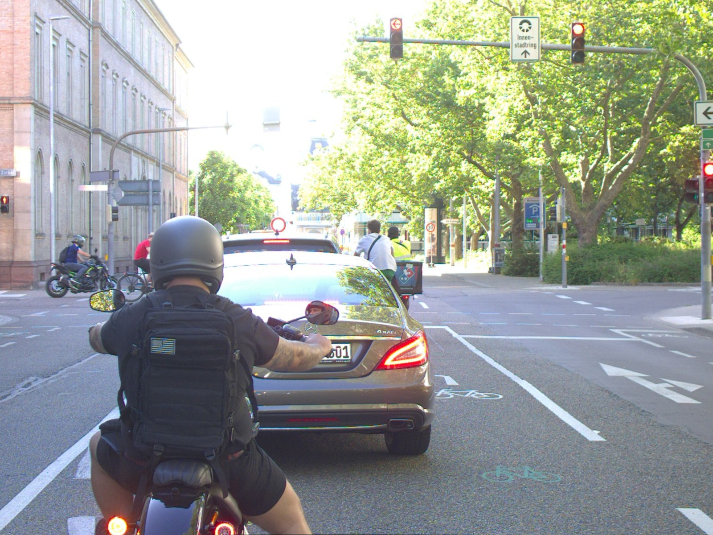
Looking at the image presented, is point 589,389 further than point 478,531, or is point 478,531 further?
point 589,389

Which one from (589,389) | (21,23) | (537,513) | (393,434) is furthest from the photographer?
(21,23)

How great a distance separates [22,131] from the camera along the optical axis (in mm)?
48148

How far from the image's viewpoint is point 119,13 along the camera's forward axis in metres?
63.1

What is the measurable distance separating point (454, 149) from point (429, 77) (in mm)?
4732

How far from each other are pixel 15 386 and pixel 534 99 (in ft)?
134

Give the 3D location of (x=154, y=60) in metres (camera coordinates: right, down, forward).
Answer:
(-10.01, -10.19, 75.47)

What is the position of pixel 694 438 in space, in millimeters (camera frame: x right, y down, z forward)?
(2687, 1349, 12190)

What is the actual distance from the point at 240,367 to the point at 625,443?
23.7 ft

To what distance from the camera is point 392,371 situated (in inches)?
373

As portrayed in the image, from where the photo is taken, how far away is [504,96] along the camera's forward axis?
6084cm

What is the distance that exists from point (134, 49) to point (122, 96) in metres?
4.28

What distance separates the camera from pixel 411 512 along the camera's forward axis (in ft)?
28.3

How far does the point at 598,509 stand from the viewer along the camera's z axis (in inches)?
349

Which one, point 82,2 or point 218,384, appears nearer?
point 218,384

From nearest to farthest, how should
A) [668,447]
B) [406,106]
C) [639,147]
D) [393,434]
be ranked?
[393,434] < [668,447] < [639,147] < [406,106]

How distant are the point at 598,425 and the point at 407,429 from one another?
360 cm

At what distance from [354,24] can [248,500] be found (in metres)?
71.1

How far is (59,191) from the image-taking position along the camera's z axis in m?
50.9

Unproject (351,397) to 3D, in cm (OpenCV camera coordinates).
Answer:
(-3, 81, 958)

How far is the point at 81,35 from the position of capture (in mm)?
54976

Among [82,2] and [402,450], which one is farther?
[82,2]

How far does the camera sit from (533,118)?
186 ft
